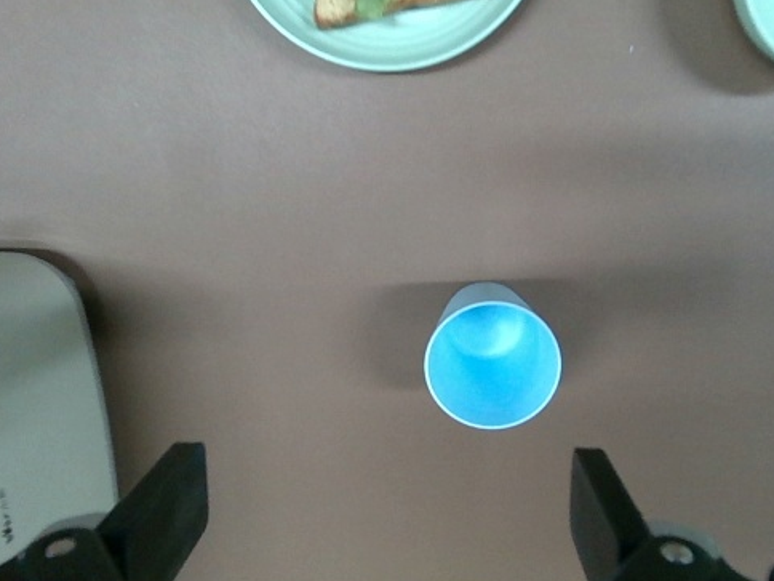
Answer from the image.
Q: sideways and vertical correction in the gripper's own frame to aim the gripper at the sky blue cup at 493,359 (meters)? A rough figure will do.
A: Move the gripper 0.05 m right and 0.04 m down.
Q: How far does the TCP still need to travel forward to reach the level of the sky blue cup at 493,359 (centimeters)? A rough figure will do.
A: The sky blue cup at 493,359 is 26 cm ahead.
